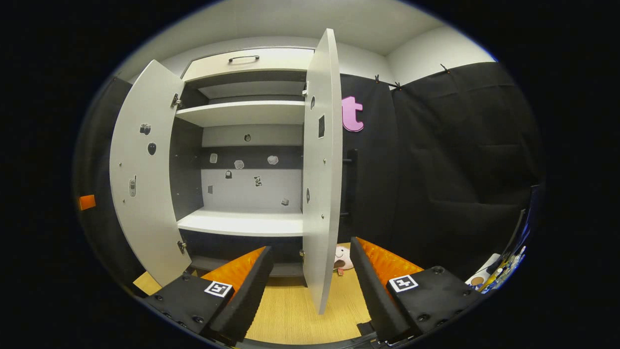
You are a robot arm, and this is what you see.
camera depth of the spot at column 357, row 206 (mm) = 962
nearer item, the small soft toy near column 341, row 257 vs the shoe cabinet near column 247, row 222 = shoe cabinet
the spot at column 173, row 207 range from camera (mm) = 403
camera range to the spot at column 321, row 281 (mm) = 250
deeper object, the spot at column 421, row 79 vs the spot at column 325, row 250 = spot at column 421, row 79
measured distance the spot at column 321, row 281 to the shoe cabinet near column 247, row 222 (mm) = 381
